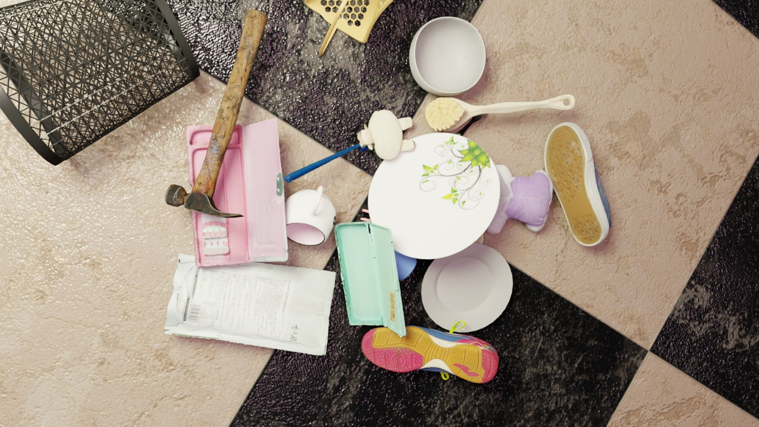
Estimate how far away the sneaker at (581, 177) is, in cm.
102.9
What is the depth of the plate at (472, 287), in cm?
100.4
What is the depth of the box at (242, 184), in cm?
89.2
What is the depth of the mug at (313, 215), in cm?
90.0
